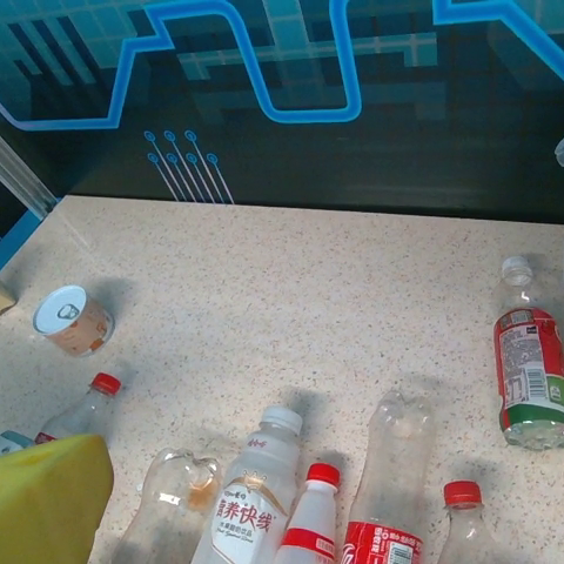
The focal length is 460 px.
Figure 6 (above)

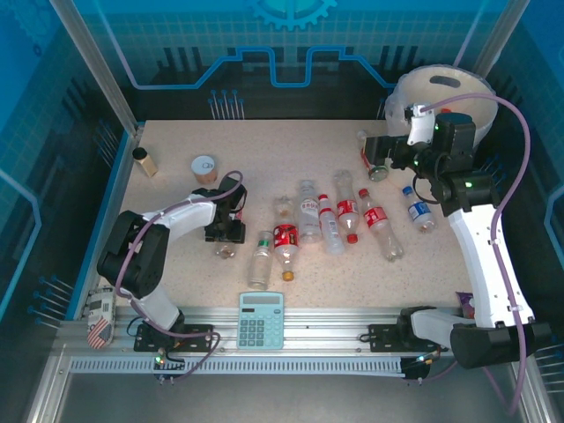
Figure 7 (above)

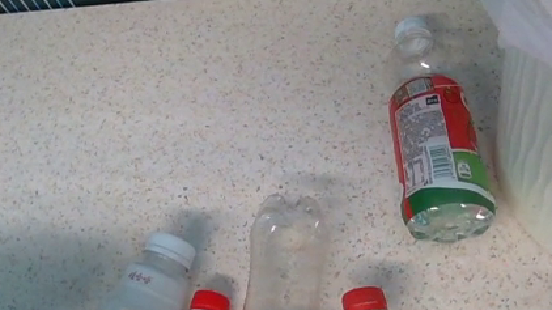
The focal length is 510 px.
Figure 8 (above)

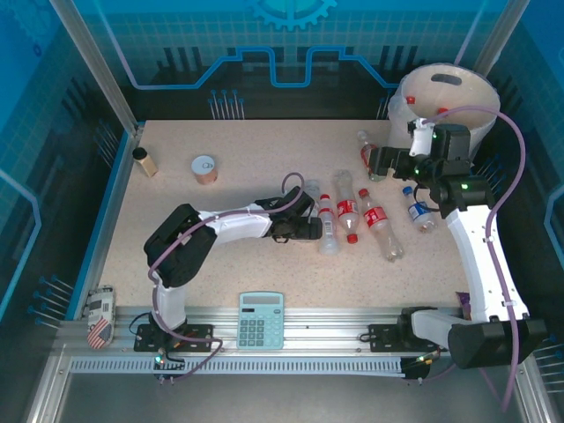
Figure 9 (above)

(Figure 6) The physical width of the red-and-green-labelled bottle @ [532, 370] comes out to 0.057m.
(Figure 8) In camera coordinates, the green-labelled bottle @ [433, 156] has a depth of 0.361m.
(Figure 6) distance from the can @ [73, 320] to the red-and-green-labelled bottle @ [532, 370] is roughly 0.524m
